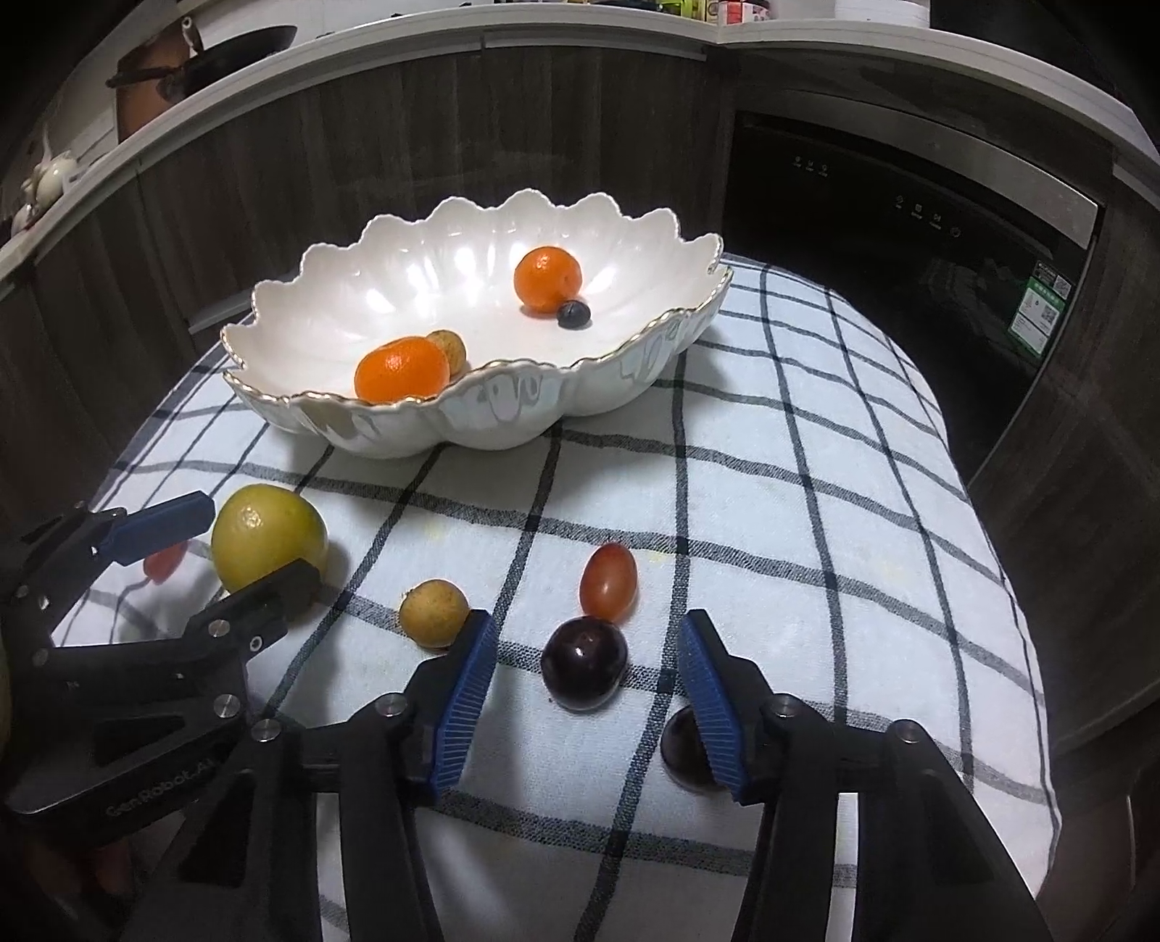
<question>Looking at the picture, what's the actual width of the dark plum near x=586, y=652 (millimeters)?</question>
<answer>24 mm</answer>
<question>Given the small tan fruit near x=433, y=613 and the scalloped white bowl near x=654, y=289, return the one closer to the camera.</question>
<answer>the small tan fruit</answer>
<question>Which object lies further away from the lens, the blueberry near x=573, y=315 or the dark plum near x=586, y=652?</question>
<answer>the blueberry</answer>
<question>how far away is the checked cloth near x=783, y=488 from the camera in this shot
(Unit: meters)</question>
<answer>0.186 m</answer>
